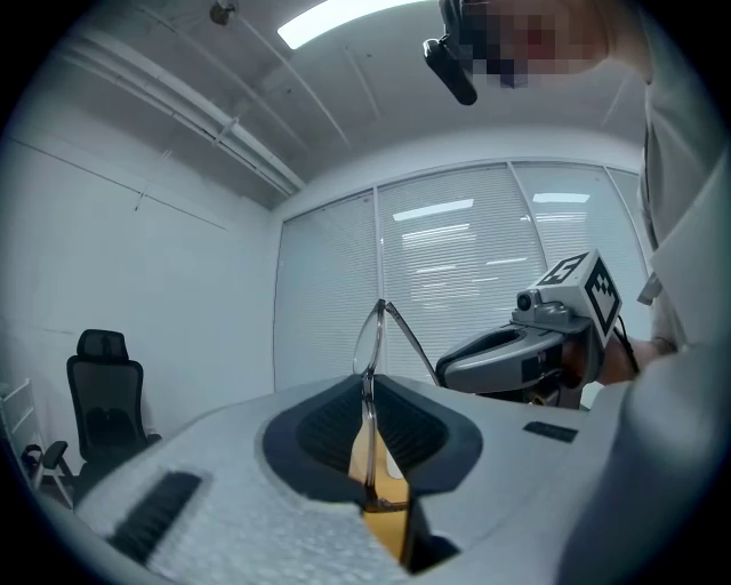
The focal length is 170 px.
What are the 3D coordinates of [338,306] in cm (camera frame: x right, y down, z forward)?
(-21.0, 11.9, 131.4)

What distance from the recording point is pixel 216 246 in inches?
51.14

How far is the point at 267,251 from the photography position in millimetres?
1775

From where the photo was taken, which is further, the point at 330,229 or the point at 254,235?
the point at 254,235

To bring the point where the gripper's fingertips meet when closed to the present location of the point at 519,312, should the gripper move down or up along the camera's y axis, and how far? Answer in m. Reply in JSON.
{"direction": "up", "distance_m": 0.030}

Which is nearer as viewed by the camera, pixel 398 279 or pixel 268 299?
pixel 398 279

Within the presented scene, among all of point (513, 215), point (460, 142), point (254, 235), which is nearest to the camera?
point (513, 215)

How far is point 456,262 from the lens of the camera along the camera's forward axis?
1039mm

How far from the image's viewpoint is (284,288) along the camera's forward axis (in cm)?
158.6

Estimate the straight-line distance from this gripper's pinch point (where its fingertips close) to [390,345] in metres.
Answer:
1.061

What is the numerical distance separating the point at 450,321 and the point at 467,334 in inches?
5.12

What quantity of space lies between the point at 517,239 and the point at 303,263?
1714mm

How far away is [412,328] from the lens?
1078 millimetres

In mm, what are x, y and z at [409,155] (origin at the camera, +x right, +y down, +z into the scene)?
(395, -1229, 1300)

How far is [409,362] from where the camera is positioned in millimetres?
1045

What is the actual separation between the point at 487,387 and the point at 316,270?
4.853 ft

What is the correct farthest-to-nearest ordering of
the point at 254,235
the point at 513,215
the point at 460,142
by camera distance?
the point at 254,235 → the point at 460,142 → the point at 513,215

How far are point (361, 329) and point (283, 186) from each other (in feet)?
5.859

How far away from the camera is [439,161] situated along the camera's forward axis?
3.867 ft

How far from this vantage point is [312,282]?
1.458 metres

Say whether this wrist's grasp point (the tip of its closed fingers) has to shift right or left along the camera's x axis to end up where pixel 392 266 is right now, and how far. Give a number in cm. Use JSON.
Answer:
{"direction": "right", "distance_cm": 18.0}

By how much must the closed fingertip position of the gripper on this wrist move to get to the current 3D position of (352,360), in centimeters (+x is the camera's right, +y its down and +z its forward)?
(-10.6, 44.8, 108.5)

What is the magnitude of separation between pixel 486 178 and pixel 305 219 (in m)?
1.668

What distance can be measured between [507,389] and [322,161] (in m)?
2.399

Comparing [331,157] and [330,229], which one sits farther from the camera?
[331,157]

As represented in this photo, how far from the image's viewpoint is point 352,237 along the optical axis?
4.519 ft

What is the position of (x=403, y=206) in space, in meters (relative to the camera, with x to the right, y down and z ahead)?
(0.296, -0.667, 1.249)
